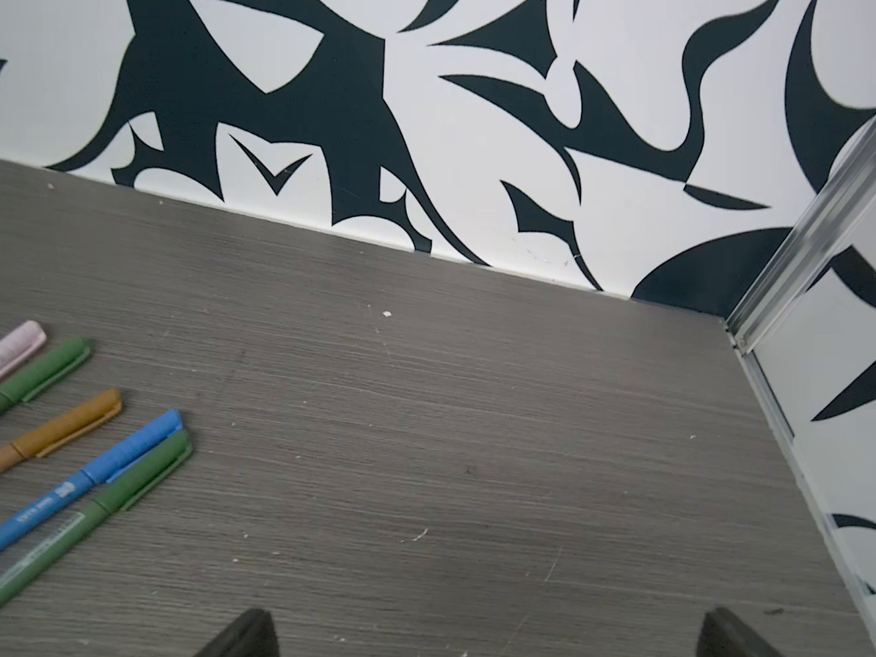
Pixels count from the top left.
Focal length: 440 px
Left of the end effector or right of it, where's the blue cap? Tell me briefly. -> Confirmed: left.
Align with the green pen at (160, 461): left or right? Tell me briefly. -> Left for the green pen at (160, 461).
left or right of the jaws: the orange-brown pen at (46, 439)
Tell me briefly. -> Confirmed: left.
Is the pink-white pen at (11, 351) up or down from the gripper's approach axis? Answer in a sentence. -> For pointing at the pink-white pen at (11, 351), the required vertical shift in the gripper's own frame is down.
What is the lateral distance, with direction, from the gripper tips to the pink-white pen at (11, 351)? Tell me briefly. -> Around 13.1 inches to the left.
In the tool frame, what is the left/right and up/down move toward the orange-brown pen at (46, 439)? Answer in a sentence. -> The gripper should go 10.9 inches to the left and 2.8 inches down.
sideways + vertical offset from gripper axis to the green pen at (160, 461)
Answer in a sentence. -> The alignment correction needed for the green pen at (160, 461) in the gripper frame is 8.2 inches to the left and 3.4 inches down.
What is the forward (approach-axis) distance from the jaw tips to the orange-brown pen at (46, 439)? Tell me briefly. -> 6.8 inches forward.
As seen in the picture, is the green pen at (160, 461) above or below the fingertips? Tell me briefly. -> The green pen at (160, 461) appears above the fingertips in the picture.
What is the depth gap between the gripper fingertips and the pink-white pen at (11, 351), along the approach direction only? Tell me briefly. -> 8.9 inches along the approach axis.
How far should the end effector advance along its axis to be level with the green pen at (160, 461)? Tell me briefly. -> 6.8 inches forward.
